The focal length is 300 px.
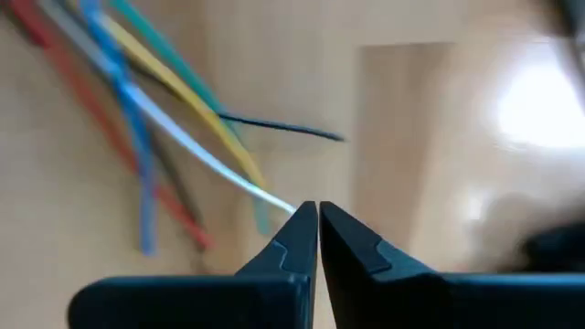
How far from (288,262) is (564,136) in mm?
199

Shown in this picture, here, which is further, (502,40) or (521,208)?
(521,208)

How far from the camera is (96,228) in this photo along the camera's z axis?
12.2cm

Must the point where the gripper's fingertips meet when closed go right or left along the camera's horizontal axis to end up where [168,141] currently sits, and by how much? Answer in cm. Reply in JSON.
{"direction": "left", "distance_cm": 5.8}

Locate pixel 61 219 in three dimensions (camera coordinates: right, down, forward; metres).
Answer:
(-0.092, 0.022, 0.117)

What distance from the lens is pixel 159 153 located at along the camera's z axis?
11.5cm

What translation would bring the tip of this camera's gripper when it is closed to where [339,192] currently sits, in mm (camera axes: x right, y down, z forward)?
(13, -5, 38)

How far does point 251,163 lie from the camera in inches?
5.02

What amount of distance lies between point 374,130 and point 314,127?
0.029 metres

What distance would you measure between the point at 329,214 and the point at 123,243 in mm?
95

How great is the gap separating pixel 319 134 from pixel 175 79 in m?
0.062

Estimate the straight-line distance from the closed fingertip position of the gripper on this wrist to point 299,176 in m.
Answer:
0.032

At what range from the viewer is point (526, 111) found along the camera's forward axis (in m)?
0.157

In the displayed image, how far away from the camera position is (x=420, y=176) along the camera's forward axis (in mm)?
157

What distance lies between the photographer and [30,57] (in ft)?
0.302

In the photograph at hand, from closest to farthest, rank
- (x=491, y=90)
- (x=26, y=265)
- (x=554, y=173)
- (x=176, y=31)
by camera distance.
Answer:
(x=176, y=31) < (x=26, y=265) < (x=491, y=90) < (x=554, y=173)

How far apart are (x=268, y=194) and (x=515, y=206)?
0.539 ft

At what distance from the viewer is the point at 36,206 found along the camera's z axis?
112mm

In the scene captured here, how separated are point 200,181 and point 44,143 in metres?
0.055

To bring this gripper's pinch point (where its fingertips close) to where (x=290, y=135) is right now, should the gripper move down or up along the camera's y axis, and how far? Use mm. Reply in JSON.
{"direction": "up", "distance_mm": 31}

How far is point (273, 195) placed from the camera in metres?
0.138

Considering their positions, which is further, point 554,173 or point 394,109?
point 554,173

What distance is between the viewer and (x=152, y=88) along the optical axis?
105 mm

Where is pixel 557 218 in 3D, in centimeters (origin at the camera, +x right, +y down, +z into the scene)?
(18.9, 3.8, 21.0)

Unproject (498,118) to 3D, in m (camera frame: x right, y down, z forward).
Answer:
(0.107, -0.025, 0.153)

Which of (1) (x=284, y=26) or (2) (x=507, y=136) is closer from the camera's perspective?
(1) (x=284, y=26)

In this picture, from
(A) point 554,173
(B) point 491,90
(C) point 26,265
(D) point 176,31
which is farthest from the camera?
(A) point 554,173
